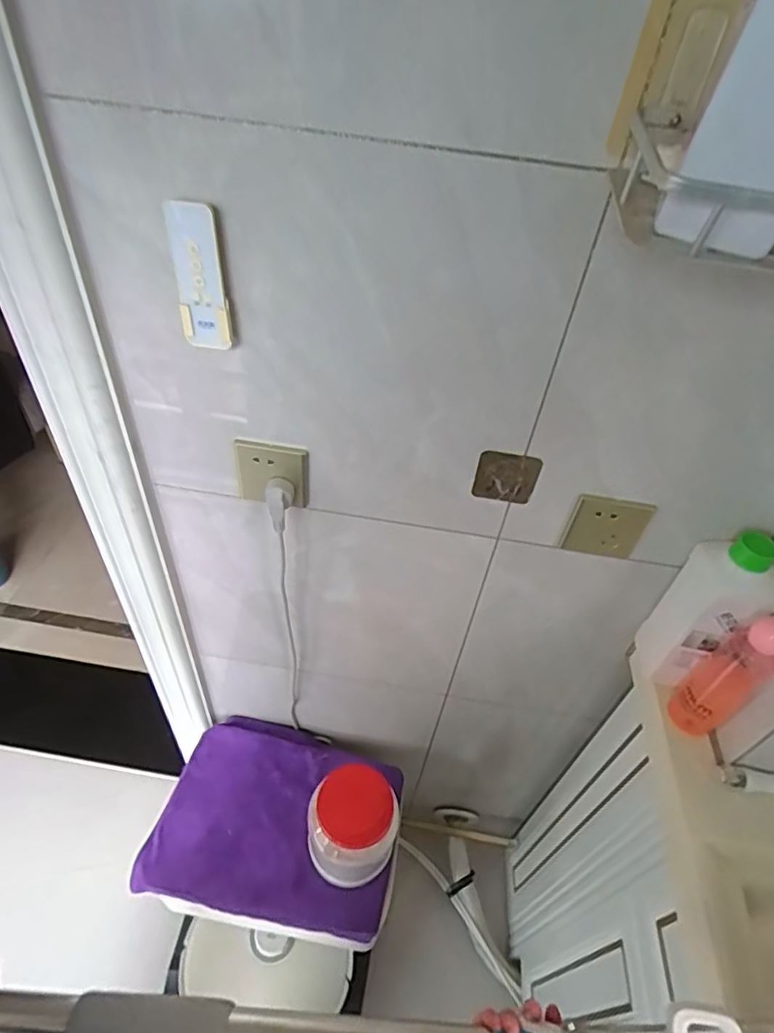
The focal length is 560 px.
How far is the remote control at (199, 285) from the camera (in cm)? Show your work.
Edges: (187, 201), (211, 349)
Real size parallel to the image plane ≈ 14.0 cm
Apparent size = √((211 - 187)² + (349 - 201)²) = 150 px
Depth = focal length × real size / apparent size = 560 × 14.0 / 150 = 52.3 cm
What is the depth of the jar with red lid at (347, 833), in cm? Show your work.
Edges: (351, 763), (351, 888)
Real size parallel to the image plane ≈ 20.8 cm
Apparent size = 888 - 763 = 125 px
Depth = focal length × real size / apparent size = 560 × 20.8 / 125 = 93.2 cm
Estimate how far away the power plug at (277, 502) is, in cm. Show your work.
Edges: (279, 477), (279, 535)
Real size parallel to the image plane ≈ 7.1 cm
Apparent size = 535 - 477 = 58 px
Depth = focal length × real size / apparent size = 560 × 7.1 / 58 = 68.6 cm
